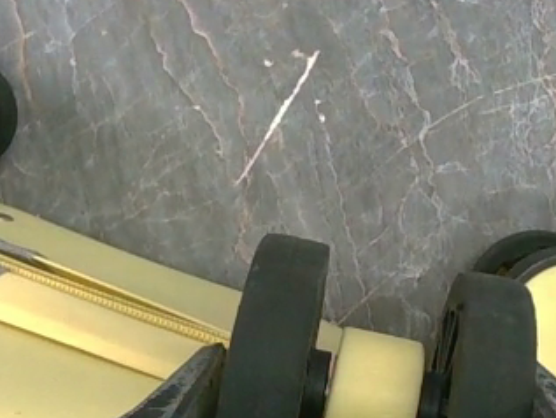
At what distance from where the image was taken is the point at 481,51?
0.984 feet

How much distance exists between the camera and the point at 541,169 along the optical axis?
0.957 ft

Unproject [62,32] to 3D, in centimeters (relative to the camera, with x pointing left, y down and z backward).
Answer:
(10.0, -8.2, -38.0)

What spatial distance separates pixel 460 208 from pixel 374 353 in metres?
0.189

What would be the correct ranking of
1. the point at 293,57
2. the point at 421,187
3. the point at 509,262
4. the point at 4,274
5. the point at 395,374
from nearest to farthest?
the point at 395,374
the point at 4,274
the point at 509,262
the point at 421,187
the point at 293,57

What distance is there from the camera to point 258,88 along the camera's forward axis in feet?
1.116

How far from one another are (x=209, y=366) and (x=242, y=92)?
22.5cm

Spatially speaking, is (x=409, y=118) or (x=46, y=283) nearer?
(x=46, y=283)

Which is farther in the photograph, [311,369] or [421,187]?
[421,187]

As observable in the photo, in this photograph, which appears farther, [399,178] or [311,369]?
[399,178]

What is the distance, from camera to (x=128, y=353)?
0.698ft

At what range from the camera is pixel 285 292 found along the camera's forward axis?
12.8cm

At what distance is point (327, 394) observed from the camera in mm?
126

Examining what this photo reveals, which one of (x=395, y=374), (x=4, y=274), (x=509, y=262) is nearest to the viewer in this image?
(x=395, y=374)

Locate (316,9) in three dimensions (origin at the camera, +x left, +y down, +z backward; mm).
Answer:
(-17, -84, -328)

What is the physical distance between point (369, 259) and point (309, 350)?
20.3 cm

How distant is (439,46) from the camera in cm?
30.7

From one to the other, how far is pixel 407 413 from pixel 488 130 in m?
0.201

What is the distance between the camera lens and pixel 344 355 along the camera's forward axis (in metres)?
0.128

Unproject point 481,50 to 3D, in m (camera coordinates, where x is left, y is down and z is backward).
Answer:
(-0.082, -0.063, -0.300)

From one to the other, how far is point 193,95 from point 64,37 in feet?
0.243

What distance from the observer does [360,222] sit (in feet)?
1.060

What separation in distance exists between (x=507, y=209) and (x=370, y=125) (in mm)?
67
